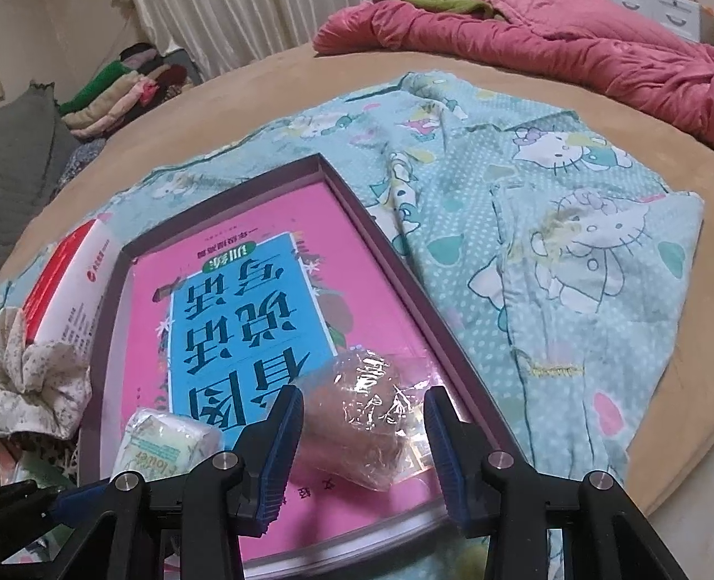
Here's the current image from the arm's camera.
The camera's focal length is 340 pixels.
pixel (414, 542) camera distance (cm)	11.2
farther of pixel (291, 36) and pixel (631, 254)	pixel (291, 36)
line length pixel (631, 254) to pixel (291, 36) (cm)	286.8
